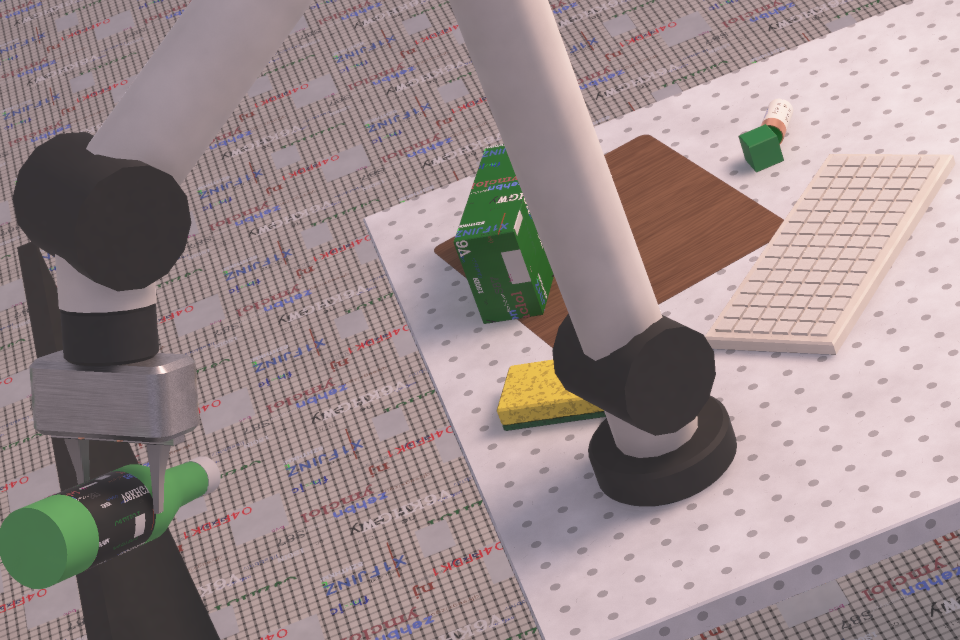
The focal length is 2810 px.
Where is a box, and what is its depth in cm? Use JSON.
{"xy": [502, 244], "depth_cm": 262.4}
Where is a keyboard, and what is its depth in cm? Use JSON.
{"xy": [830, 254], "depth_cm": 256.5}
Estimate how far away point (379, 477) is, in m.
4.121
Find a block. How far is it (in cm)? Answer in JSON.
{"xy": [761, 148], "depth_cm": 274.9}
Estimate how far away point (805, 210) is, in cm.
264.3
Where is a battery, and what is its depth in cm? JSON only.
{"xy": [778, 117], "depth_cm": 278.9}
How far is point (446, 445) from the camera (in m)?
4.137
